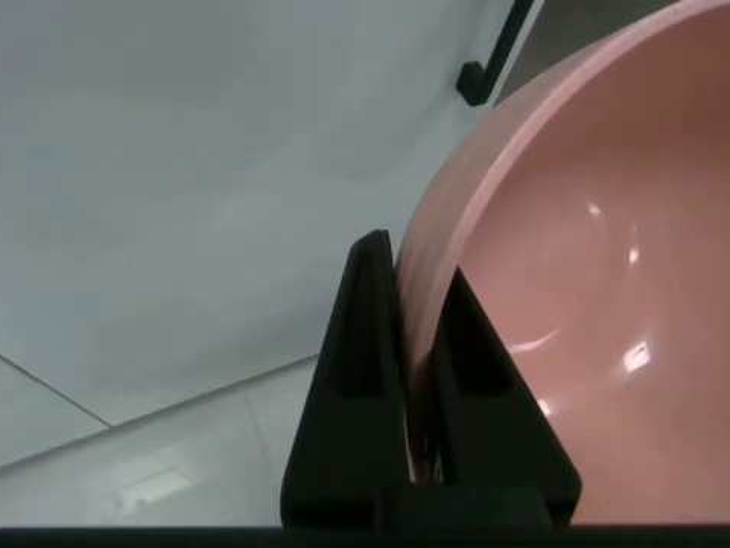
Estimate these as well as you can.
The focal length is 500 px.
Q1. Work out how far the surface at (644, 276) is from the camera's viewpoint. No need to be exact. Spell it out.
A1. Seventeen centimetres

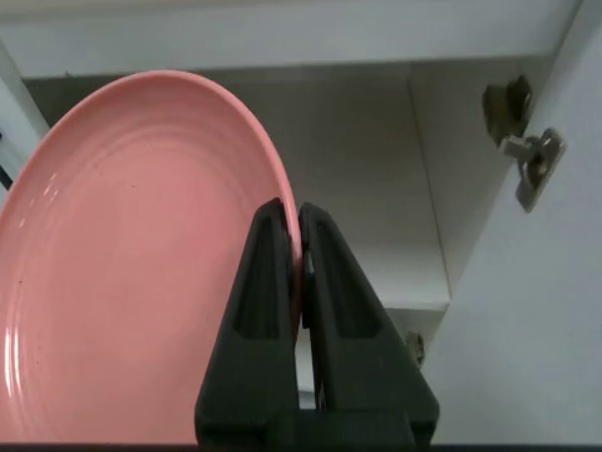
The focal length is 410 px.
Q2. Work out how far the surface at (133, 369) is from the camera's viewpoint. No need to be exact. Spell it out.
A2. Fifteen centimetres

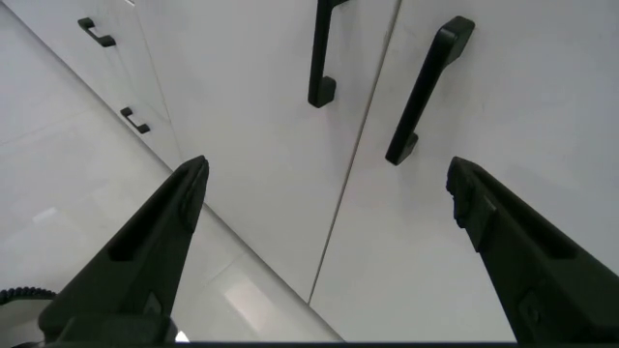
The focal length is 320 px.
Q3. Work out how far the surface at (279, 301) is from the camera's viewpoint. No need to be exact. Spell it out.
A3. Seventy centimetres

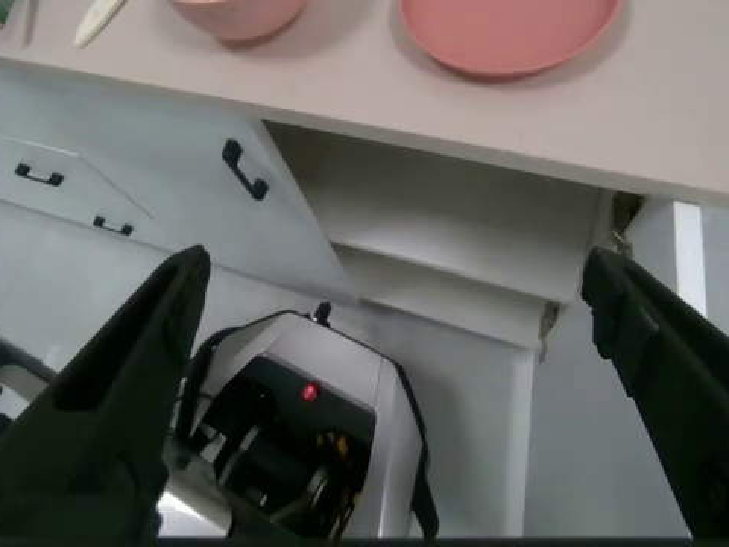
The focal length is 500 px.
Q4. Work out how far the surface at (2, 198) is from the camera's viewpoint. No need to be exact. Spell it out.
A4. One hundred thirty-three centimetres

